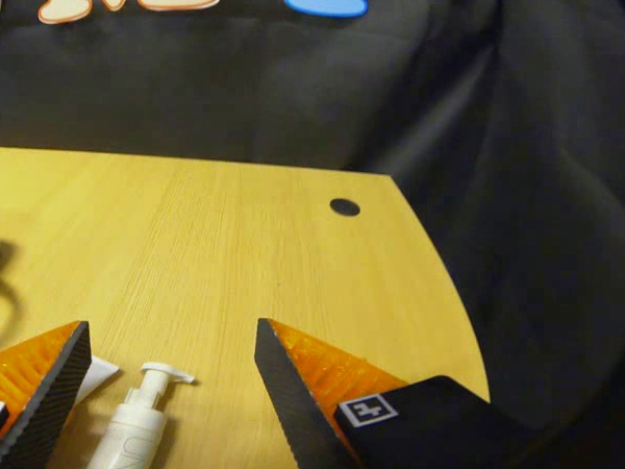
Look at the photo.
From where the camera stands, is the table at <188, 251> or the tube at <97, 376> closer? tube
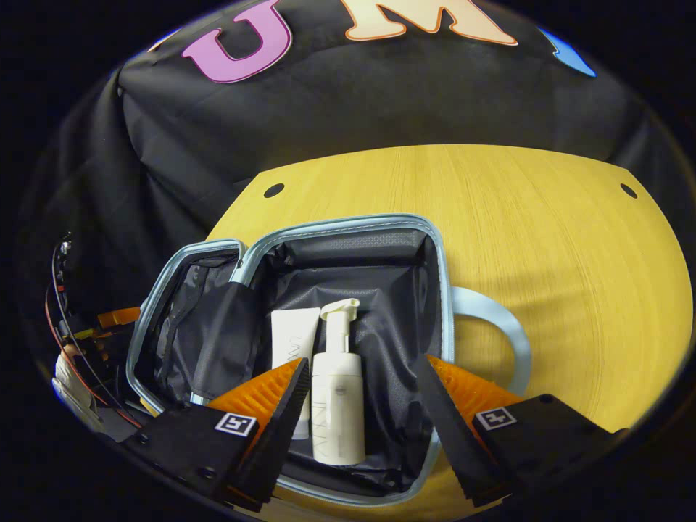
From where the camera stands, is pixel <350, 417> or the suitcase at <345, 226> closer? pixel <350, 417>
